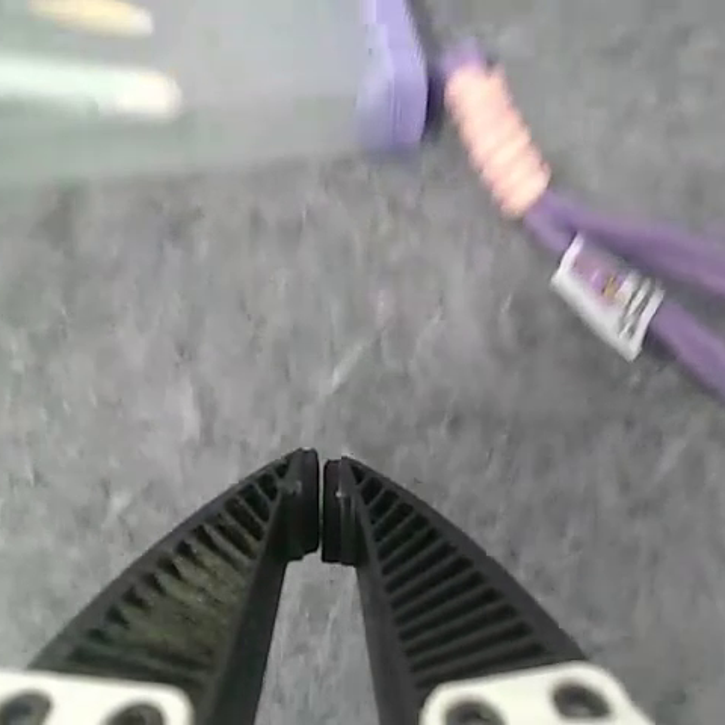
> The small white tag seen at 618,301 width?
2.0 centimetres
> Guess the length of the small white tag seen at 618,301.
2.8 centimetres
